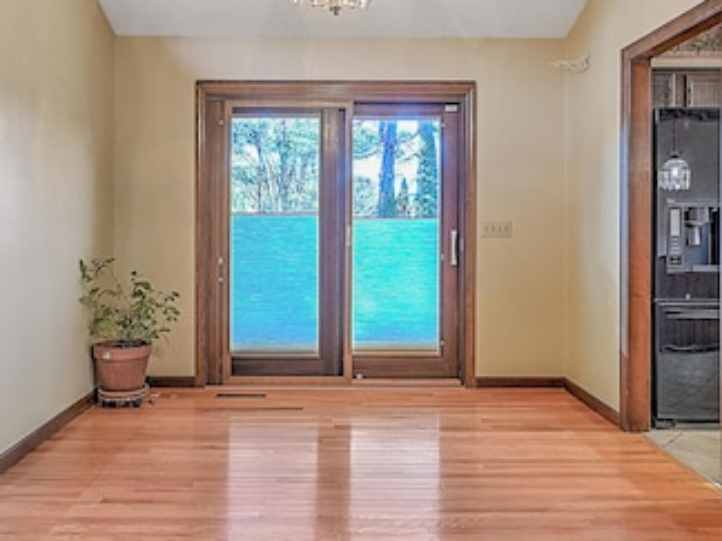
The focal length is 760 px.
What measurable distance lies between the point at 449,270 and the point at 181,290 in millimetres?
1932

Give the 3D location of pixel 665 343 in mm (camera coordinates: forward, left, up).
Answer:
(4420, -1731, -412)

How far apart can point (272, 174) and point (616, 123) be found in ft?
7.91

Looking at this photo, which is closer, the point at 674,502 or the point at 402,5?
the point at 674,502

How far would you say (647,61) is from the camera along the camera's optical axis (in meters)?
4.13

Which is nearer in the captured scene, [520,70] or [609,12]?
[609,12]

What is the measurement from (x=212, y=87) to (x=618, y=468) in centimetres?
350

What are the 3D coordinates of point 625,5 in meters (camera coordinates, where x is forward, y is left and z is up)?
(4.22, -1.48, 1.49)

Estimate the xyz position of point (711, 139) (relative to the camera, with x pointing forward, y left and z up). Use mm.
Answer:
(4429, -2029, 767)

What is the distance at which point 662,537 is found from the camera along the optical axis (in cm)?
289

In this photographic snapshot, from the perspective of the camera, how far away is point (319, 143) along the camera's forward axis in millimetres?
5539

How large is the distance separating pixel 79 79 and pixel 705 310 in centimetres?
388

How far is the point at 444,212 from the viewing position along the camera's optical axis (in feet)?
18.4

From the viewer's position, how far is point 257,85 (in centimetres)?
522

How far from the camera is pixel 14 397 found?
362cm

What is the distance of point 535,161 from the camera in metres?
5.32

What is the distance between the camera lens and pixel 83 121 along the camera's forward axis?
451 centimetres

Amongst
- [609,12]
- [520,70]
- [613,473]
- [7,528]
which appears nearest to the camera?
[7,528]

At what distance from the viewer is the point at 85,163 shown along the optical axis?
4566 millimetres

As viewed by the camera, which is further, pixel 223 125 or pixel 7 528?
pixel 223 125

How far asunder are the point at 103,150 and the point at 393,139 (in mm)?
2062

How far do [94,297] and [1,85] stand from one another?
5.64 ft

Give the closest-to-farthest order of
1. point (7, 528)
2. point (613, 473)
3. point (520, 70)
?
point (7, 528) < point (613, 473) < point (520, 70)
